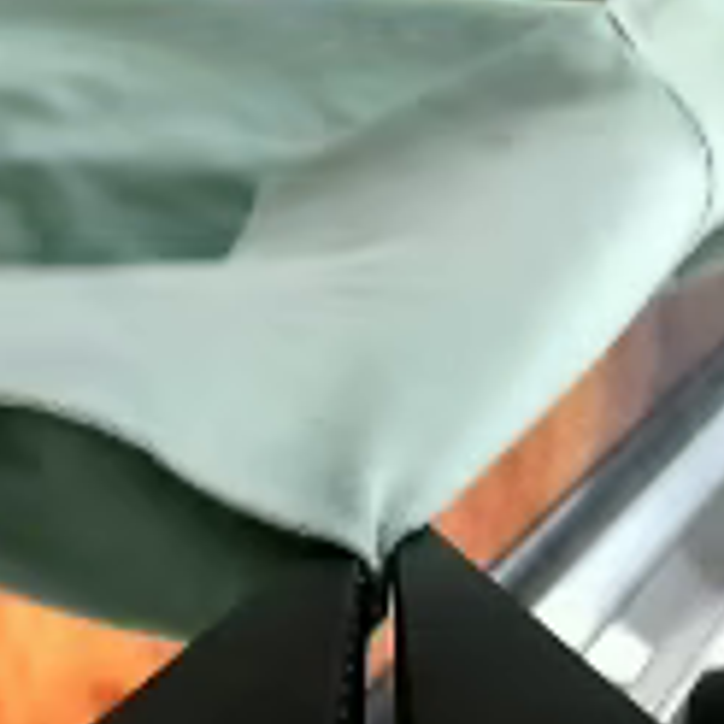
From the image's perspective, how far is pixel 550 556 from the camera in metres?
0.815

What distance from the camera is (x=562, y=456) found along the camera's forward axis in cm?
86.3

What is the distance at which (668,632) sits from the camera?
87.0 centimetres

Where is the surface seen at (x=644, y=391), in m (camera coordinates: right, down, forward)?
(0.188, 0.020, 0.942)

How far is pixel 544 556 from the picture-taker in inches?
32.03

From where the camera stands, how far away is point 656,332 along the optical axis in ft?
3.165

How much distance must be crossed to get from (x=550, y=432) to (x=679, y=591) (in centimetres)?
13.8

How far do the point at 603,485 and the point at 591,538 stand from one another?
0.052 meters

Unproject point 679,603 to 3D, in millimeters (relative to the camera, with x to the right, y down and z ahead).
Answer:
(200, 152, 889)

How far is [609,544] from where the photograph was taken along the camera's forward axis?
0.841m

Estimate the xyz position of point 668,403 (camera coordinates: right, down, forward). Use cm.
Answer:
(20.8, 2.8, 96.0)

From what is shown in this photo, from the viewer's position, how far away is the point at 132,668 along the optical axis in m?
0.571

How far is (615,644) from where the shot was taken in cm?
82.3

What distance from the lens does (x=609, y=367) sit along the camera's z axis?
92.1cm
